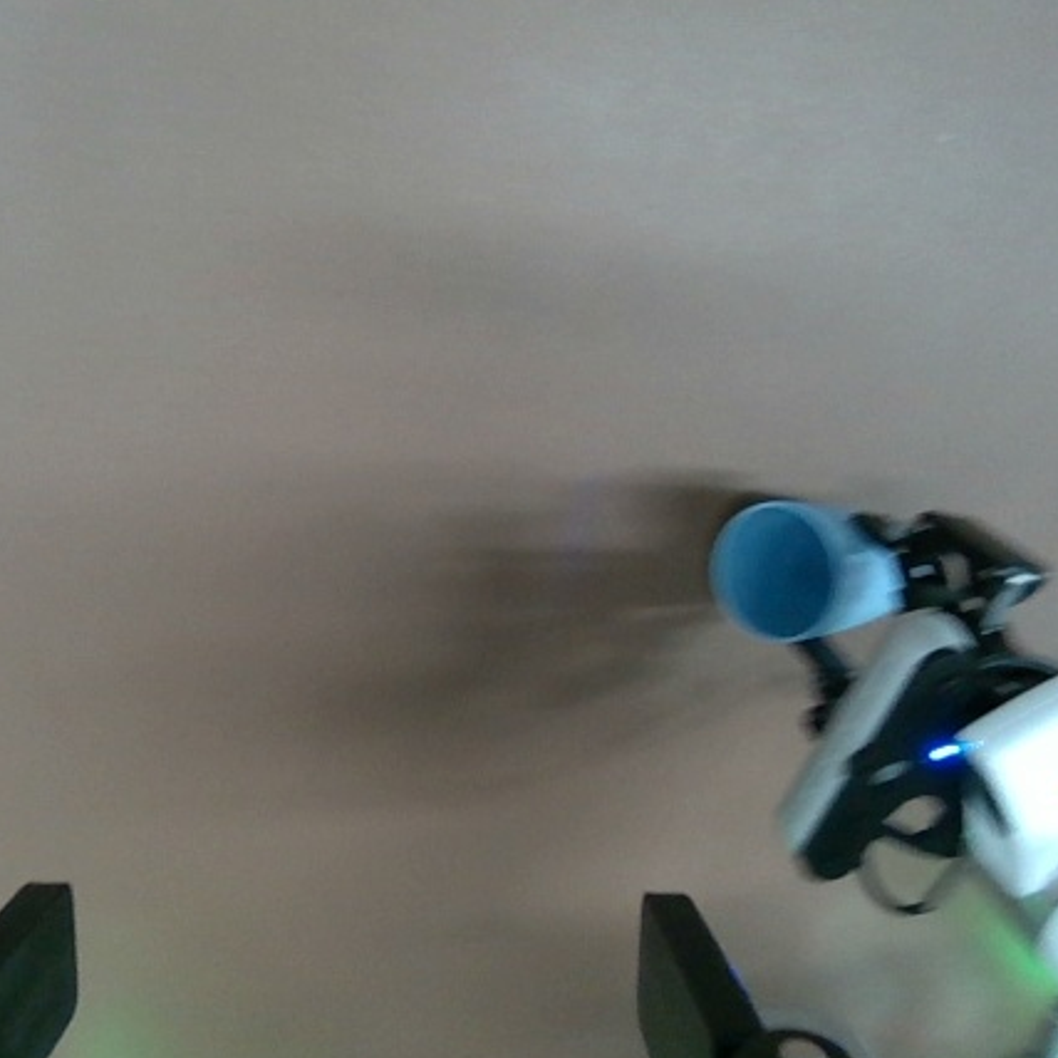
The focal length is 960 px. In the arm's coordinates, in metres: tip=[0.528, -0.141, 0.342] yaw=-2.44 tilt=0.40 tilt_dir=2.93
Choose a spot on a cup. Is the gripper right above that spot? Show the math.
Cup: at (796, 571)
Going straight down, the gripper lands at: (219, 445)
Gap right in the picture: about 0.283 m
Gap up in the picture: about -0.071 m
Picture right, in the arm's axes = (cos(yaw), sin(yaw)) = (cos(-2.44), sin(-2.44)) = (-0.764, -0.645)
Picture up, in the arm's axes = (-sin(yaw), cos(yaw)) = (0.645, -0.764)
Move = gap right * picture right + gap up * picture up = 0.283 * (-0.764, -0.645) + (-0.071) * (0.645, -0.764) = (-0.262, -0.128) m
Target = tip + move = (0.528, -0.141) + (-0.262, -0.128) = (0.266, -0.269) m
Distance to move = sqrt((-0.262)^2 + (-0.128)^2) = 0.292 m
Lined up (within 0.02 m)? 0.292 >= 0.02, so no
